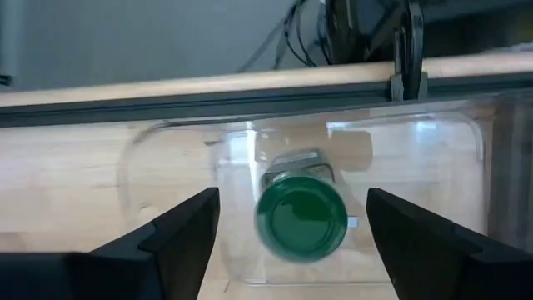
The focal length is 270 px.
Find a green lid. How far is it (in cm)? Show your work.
Location: (301, 212)
Opposite edges: (256, 218), (346, 218)
Size in the image = 346 - 256 = 90 px
Real size ≈ 4.4 cm
Depth = focal length · real size / size in the image = 270 · 4.4 / 90 = 13.2 cm
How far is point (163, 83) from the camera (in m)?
0.232
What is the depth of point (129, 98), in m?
0.234
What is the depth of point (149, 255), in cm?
5.7
